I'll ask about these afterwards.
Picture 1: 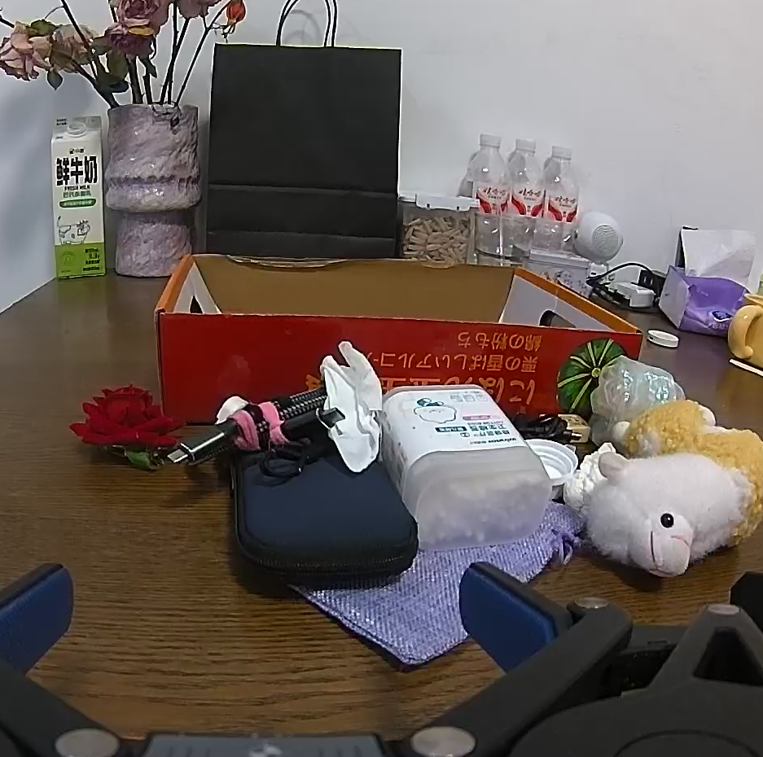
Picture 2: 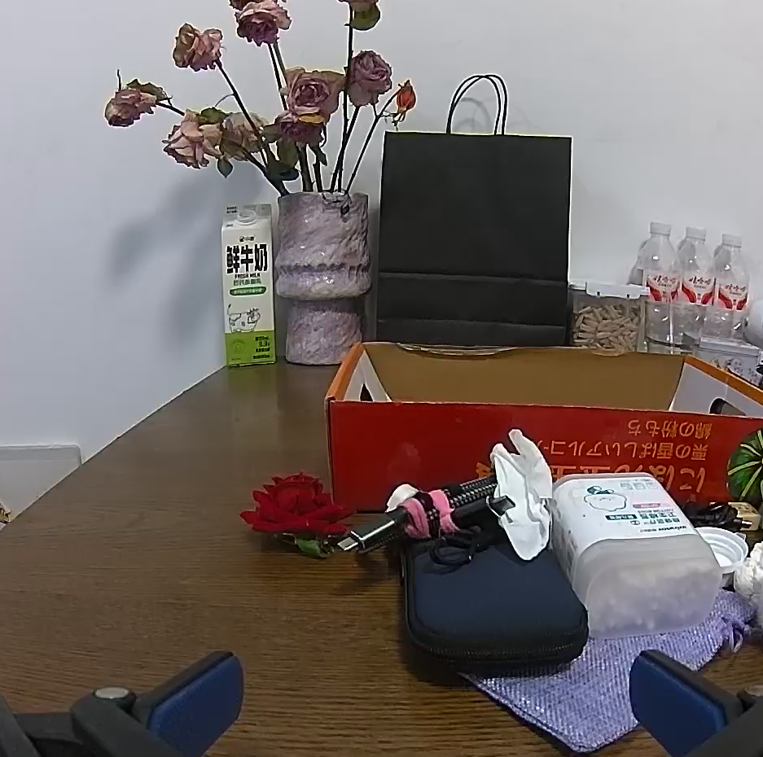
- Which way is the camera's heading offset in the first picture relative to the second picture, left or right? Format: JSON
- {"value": "right"}
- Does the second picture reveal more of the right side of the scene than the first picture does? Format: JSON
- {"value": "no"}
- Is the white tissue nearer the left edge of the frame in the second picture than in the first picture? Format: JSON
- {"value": "no"}
